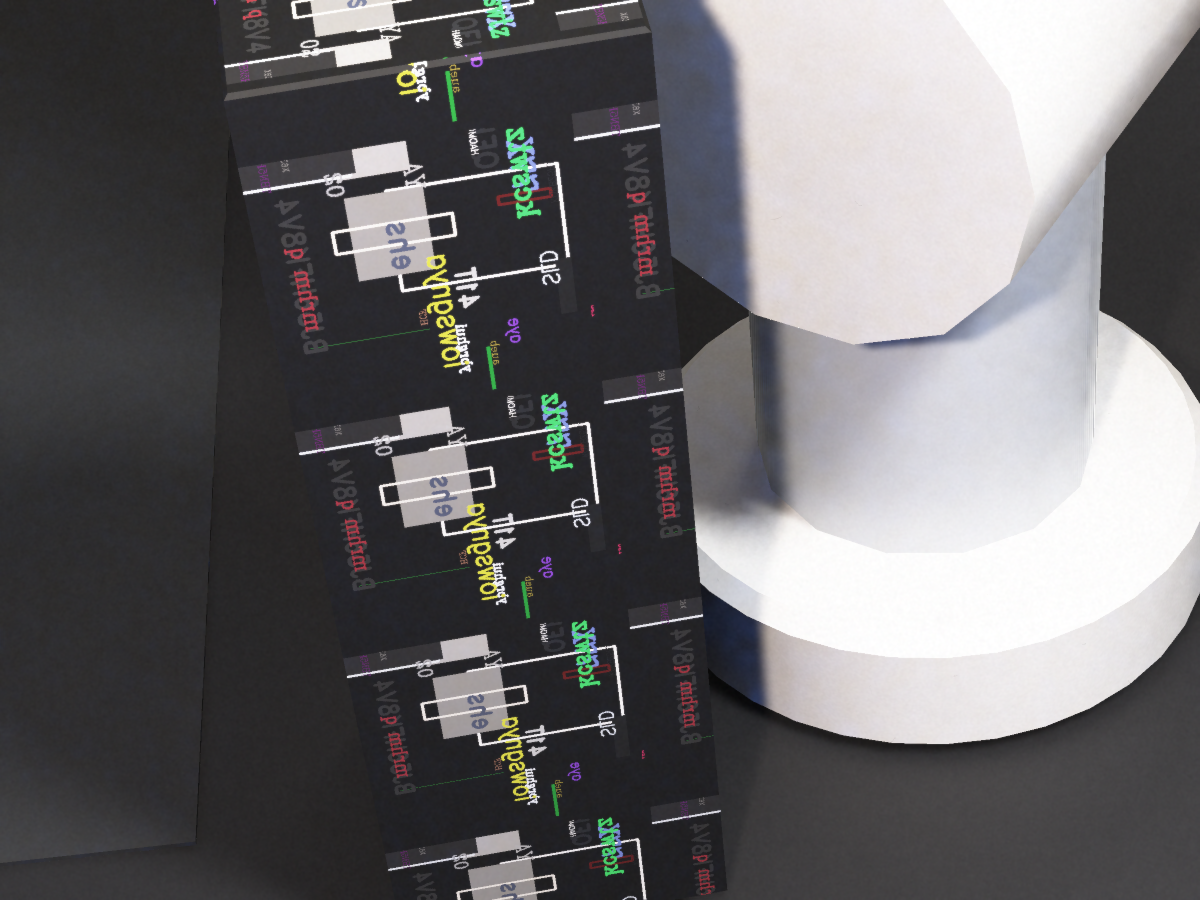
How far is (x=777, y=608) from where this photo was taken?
0.600 meters

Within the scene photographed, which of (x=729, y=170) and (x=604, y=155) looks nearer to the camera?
(x=604, y=155)

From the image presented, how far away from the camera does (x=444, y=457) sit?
19.51 inches

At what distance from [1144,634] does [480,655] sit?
161 mm

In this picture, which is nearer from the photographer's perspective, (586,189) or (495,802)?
(586,189)

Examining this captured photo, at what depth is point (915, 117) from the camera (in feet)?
1.650

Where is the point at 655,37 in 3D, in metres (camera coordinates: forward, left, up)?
(0.525, -0.010, 0.077)

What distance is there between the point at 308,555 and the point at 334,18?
0.242 meters

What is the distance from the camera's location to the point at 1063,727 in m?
0.613

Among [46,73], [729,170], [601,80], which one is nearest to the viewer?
[601,80]

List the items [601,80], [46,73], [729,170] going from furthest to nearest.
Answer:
[46,73]
[729,170]
[601,80]

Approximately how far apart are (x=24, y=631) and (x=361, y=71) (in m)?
0.261

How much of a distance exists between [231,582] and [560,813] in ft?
0.454

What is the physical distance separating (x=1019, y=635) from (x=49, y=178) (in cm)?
33.6

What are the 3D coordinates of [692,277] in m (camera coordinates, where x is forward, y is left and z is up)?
(0.738, -0.024, 0.045)

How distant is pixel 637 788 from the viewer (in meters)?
0.562

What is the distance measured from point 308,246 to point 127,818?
20.0 centimetres

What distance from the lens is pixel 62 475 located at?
70.0cm

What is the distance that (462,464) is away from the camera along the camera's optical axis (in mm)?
497

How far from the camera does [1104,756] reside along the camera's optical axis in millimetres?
606

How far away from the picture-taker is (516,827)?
564mm

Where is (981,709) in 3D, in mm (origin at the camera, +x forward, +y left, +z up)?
(601, -81, -55)

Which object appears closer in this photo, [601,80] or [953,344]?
[601,80]
